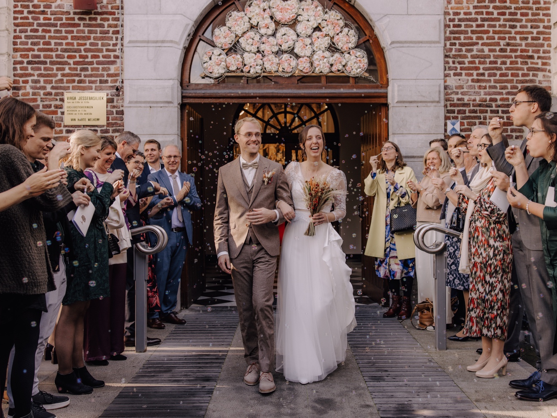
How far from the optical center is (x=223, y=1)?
6.89 metres

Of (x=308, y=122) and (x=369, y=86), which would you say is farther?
(x=308, y=122)

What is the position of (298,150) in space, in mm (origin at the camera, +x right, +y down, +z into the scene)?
(544, -1619, 13292)

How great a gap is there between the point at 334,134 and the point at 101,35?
761 cm

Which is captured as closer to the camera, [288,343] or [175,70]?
[288,343]

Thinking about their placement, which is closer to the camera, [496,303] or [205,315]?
[496,303]

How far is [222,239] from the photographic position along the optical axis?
4084mm

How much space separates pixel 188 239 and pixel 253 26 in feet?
10.5

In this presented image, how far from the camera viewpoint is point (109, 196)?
3.95 m

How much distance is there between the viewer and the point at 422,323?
18.7 ft

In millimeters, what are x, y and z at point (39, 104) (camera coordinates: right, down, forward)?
(-3363, -1465, 6791)

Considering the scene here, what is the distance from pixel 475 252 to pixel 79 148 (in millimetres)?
3450

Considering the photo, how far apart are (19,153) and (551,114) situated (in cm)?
350

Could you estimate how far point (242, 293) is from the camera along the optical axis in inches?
159

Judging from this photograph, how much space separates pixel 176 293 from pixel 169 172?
1.55 meters

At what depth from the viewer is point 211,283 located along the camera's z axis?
31.4ft

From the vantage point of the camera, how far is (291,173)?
177 inches

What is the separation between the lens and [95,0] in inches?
264

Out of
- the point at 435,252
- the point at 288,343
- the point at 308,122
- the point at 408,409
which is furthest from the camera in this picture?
the point at 308,122

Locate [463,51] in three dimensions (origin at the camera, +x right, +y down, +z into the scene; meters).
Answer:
(2.64, -2.24, 6.90)

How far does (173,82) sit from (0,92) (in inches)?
92.1

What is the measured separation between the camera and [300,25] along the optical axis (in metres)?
6.95

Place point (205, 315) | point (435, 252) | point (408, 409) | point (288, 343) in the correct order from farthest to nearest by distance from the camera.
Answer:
1. point (205, 315)
2. point (435, 252)
3. point (288, 343)
4. point (408, 409)
